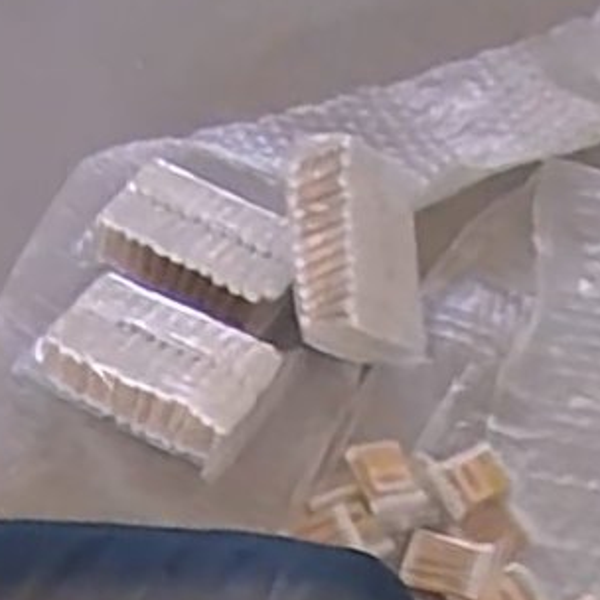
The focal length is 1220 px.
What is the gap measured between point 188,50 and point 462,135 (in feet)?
2.106

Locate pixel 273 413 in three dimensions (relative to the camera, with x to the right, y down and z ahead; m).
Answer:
(-0.025, 0.108, 1.155)

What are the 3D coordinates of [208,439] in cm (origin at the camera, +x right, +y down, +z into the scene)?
(-8.4, 12.8, 111.3)

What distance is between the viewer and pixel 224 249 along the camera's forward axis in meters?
1.232

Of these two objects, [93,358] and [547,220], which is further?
[547,220]

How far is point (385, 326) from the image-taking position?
1.168 metres

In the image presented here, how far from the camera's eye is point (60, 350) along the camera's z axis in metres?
1.136

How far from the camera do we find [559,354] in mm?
1254

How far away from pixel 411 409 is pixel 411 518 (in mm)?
140

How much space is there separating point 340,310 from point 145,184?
0.904 ft

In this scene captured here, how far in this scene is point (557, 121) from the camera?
146.7 centimetres

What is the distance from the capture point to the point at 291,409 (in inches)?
46.33

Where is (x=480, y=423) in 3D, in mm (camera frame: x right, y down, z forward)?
(172, 119, 1191)

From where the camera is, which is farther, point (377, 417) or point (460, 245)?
point (460, 245)

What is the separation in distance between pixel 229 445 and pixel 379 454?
0.447 ft

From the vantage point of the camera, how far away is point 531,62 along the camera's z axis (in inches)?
58.92

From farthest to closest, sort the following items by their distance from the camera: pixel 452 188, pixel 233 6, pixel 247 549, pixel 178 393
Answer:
pixel 233 6
pixel 452 188
pixel 178 393
pixel 247 549

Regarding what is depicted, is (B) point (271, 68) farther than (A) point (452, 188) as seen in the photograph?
Yes

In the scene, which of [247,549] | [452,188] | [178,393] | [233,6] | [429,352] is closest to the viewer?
[247,549]

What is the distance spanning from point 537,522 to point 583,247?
34.9cm

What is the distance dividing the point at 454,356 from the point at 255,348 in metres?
0.217

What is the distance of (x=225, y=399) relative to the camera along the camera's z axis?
1.106 metres

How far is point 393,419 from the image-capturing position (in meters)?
1.197
